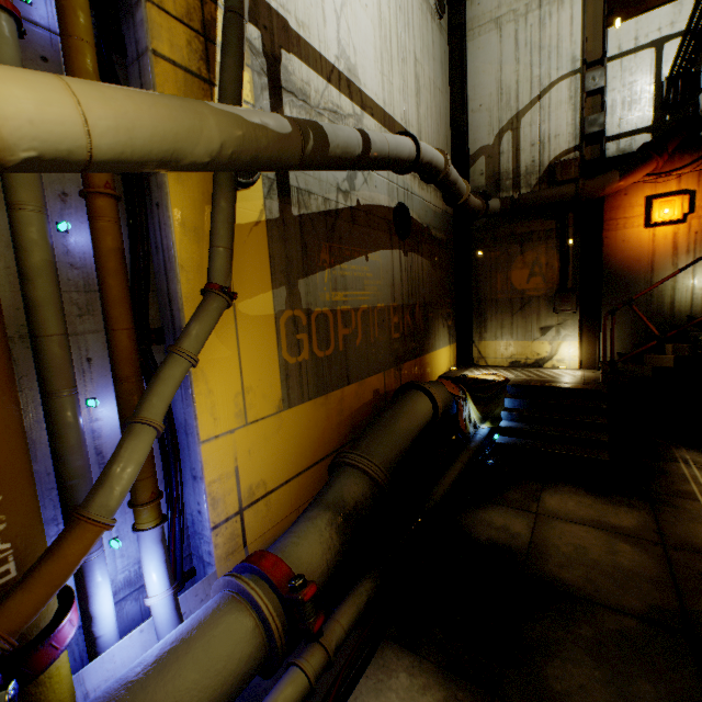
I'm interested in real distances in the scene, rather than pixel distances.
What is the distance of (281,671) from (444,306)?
9241 millimetres

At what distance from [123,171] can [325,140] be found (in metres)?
2.16

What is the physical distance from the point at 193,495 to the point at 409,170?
19.2ft

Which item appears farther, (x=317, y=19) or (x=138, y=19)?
(x=317, y=19)

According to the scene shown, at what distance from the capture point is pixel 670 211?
8.36 metres

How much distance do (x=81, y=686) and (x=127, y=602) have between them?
0.77 metres

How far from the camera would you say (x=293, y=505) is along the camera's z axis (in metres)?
5.25

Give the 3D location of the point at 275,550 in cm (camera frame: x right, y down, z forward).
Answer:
(-82, 218, 384)

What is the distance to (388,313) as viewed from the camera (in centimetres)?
768

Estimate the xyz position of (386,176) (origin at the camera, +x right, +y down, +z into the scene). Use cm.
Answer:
(76, -373, 748)

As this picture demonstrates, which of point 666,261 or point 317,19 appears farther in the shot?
point 666,261

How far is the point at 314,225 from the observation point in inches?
218

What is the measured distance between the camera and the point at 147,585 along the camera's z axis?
355 centimetres

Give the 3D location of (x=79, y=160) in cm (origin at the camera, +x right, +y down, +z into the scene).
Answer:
(-161, -113, 208)

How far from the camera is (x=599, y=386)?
802 centimetres

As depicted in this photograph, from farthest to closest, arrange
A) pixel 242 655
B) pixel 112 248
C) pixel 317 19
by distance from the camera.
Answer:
pixel 317 19 → pixel 112 248 → pixel 242 655

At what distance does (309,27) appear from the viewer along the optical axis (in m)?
5.38

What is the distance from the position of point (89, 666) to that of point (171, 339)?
3.05m

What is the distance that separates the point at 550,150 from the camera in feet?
31.7

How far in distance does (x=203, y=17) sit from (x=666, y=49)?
1046 cm

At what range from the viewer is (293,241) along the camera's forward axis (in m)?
5.16

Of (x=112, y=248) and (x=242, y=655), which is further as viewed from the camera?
(x=112, y=248)

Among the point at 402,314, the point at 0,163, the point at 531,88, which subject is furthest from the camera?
the point at 531,88
